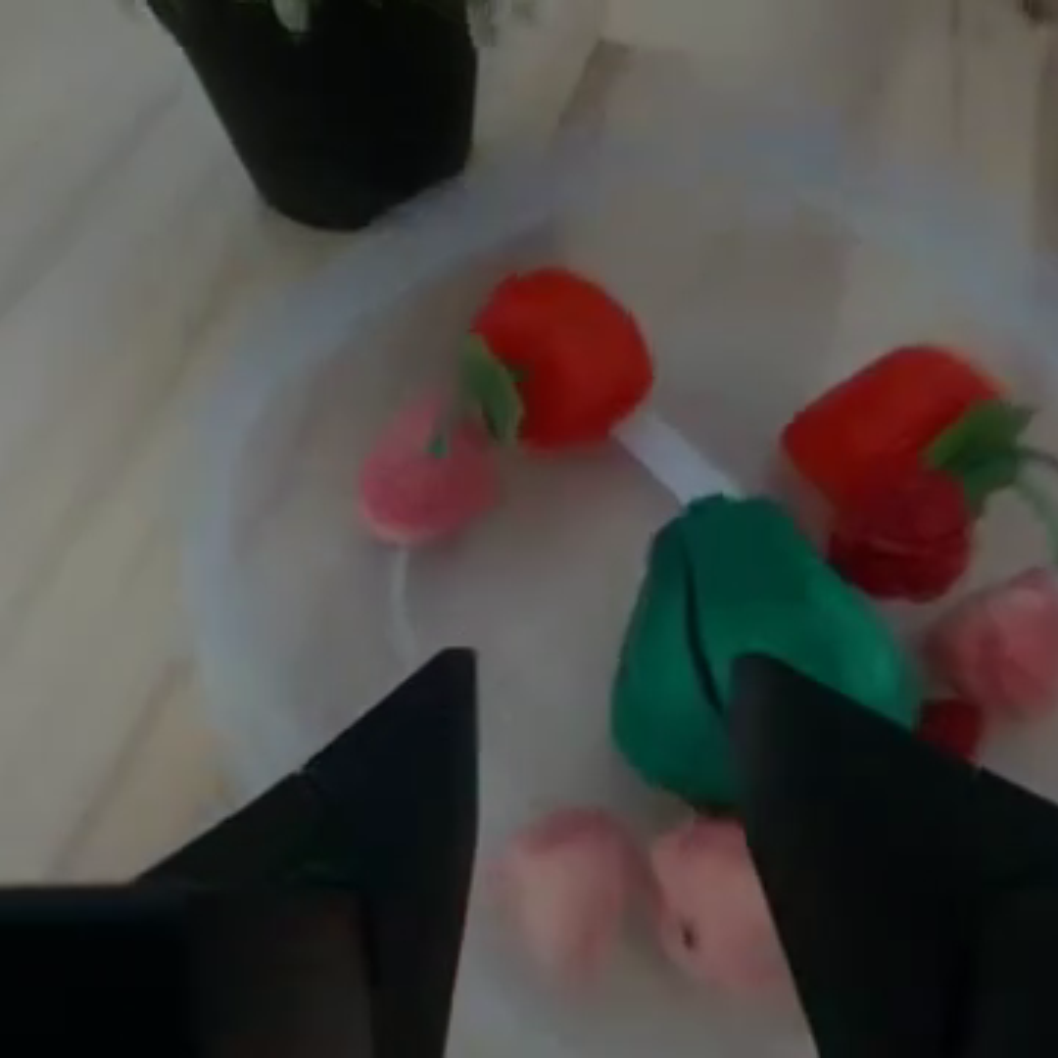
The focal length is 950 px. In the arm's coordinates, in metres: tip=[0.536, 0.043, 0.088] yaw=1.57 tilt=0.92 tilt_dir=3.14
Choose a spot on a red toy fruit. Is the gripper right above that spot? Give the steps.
Red toy fruit: pixel (559, 333)
Going straight down, the gripper lands at: (580, 843)
Offset right in the picture ≈ -0.002 m
Offset up in the picture ≈ 0.097 m
Picture right, in the arm's axes = (cos(yaw), sin(yaw)) = (cos(1.57), sin(1.57)) = (0.001, 1.000)
Picture up, in the arm's axes = (-sin(yaw), cos(yaw)) = (-1.000, 0.001)
Move = offset right × picture right + offset up × picture up = -0.002 × (0.001, 1.000) + 0.097 × (-1.000, 0.001) = (-0.097, -0.002) m
Target = tip + move = (0.536, 0.043) + (-0.097, -0.002) = (0.439, 0.041) m
Distance to move = √((-0.097)² + (-0.002)²) = 0.097 m
Lined up (within 0.02 m)? 0.097 ≥ 0.02, so no
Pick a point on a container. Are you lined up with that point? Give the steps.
Container: pixel (794, 260)
Going straight down, the gripper lands at: (580, 843)
Offset right in the picture ≈ 0.063 m
Offset up in the picture ≈ 0.155 m
Picture right, in the arm's axes = (cos(yaw), sin(yaw)) = (cos(1.57), sin(1.57)) = (0.001, 1.000)
Picture up, in the arm's axes = (-sin(yaw), cos(yaw)) = (-1.000, 0.001)
Move = offset right × picture right + offset up × picture up = 0.063 × (0.001, 1.000) + 0.155 × (-1.000, 0.001) = (-0.155, 0.063) m
Target = tip + move = (0.536, 0.043) + (-0.155, 0.063) = (0.381, 0.106) m
Distance to move = √((-0.155)² + 0.063²) = 0.167 m
Lined up (within 0.02 m)? 0.167 ≥ 0.02, so no
